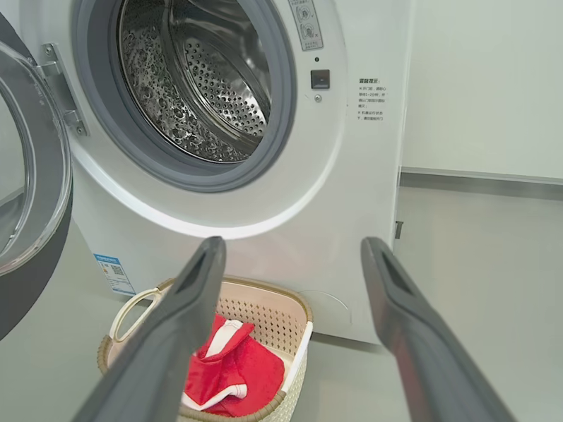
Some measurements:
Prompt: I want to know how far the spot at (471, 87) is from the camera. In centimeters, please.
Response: roughly 86.9 centimeters

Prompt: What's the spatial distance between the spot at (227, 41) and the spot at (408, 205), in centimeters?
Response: roughly 63.9 centimeters

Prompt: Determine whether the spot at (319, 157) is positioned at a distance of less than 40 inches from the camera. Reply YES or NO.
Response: YES

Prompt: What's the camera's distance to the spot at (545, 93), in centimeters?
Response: roughly 81.7 centimeters

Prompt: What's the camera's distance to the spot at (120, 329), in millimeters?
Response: roughly 506 millimeters

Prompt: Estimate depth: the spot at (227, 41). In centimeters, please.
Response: roughly 79.9 centimeters

